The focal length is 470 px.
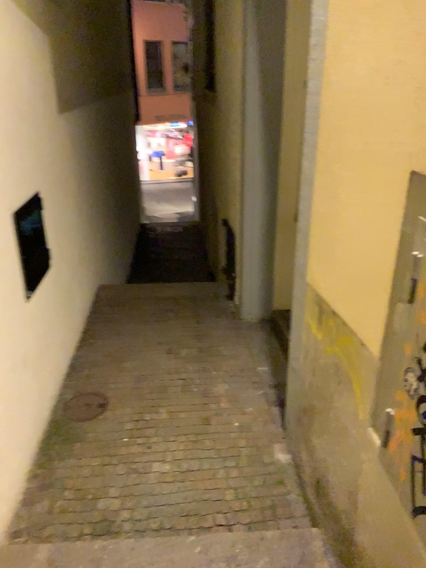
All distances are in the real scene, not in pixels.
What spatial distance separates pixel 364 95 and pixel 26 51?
1.95 metres

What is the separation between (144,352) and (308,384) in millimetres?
1697

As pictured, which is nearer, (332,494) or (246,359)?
(332,494)

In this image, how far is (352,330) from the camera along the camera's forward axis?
1.65m

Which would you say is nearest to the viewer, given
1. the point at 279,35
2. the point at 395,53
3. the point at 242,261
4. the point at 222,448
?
the point at 395,53

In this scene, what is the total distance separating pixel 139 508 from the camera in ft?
7.58

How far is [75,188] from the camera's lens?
146 inches

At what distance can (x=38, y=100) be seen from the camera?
2748mm

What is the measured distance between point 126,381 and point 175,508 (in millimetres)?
1155

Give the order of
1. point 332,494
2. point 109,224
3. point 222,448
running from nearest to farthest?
point 332,494
point 222,448
point 109,224

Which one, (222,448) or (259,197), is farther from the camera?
(259,197)

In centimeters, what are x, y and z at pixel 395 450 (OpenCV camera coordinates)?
(51, 48, 132)

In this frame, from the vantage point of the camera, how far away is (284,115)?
3.45 meters

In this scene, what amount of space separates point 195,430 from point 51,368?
3.16ft

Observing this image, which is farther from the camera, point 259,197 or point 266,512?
point 259,197

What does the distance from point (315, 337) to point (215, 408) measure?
3.76 ft

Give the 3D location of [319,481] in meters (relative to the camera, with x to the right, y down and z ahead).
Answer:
(0.49, 0.93, 2.15)

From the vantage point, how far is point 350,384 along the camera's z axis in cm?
168

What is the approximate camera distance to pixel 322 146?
6.44 ft

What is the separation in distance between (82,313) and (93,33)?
276 centimetres

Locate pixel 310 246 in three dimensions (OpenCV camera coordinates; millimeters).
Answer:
(457, -146, 2195)

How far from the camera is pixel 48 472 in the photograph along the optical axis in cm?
254

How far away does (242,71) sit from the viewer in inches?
146
